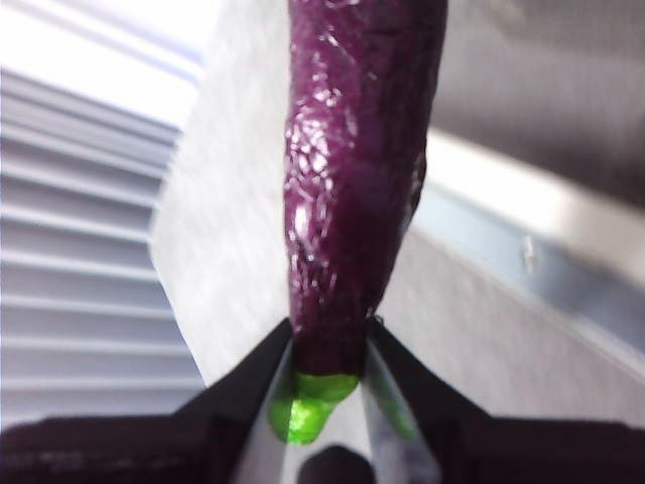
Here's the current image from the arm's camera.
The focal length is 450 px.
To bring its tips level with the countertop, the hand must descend 12.2 centimeters.
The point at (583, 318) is 0.0 centimeters above the countertop.
